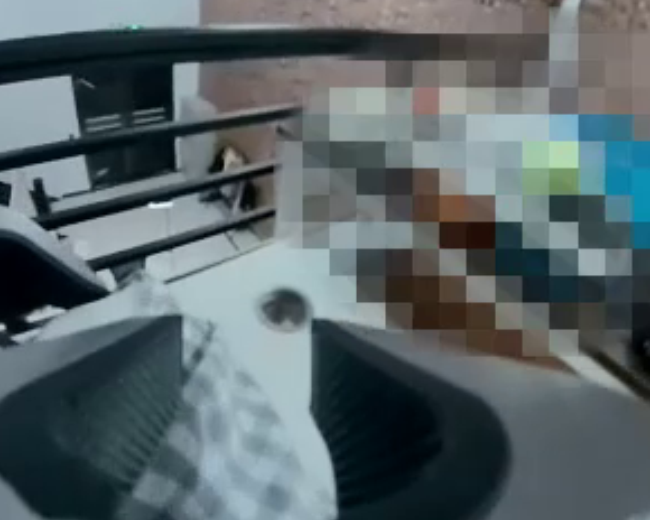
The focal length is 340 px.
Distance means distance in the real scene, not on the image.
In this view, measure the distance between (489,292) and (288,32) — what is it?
27.02 inches

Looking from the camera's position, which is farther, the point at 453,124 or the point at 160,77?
the point at 160,77

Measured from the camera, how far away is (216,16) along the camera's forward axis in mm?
4491

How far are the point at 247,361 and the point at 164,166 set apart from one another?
22.064 feet

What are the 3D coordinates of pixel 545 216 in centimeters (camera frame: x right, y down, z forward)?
(31.0, -4.5, 45.7)

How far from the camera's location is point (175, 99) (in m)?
5.659

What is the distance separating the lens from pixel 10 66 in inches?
13.45

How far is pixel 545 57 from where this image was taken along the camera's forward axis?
6.414 ft

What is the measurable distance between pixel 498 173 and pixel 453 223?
0.111 m

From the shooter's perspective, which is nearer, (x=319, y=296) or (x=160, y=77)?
(x=319, y=296)

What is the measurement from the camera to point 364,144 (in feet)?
2.411

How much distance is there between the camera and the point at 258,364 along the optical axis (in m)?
0.334

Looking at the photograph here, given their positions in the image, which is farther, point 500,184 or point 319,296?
point 500,184

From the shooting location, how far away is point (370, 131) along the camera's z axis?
0.733m

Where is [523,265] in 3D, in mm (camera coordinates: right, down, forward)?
(302, 21, 516)

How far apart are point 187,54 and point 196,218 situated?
15.616ft

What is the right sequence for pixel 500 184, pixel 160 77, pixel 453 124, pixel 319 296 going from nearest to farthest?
pixel 319 296
pixel 500 184
pixel 453 124
pixel 160 77

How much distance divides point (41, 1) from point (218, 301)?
588.0 centimetres

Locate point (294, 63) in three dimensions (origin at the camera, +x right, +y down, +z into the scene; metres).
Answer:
(-0.297, -2.398, 3.712)

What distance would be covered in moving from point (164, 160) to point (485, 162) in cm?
656.3

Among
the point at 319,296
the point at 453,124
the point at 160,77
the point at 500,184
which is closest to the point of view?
the point at 319,296

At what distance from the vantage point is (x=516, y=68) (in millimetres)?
2127

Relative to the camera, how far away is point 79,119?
4477mm
